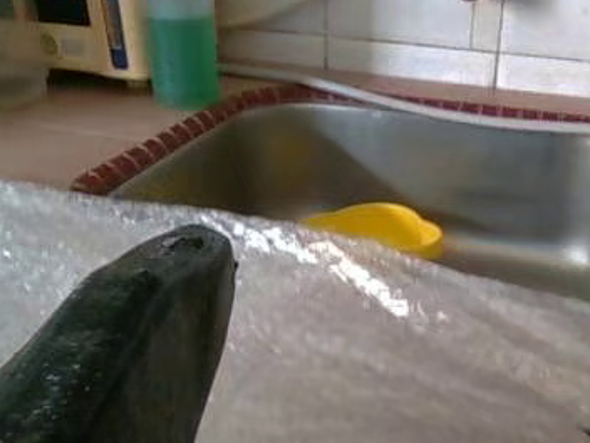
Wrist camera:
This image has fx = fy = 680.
I want to know how far point (458, 383) is from the camera. Spell it out. Answer: twenty-six centimetres
is point (423, 393) nearer to camera compared to point (282, 104) Answer: yes
depth of point (361, 259)
Spell it out. Answer: thirty-three centimetres
Which is closer: point (580, 316), point (391, 119)? Answer: point (580, 316)
Measure the straight-line distance from point (458, 383) to point (175, 368). Spell it out. Answer: twenty centimetres
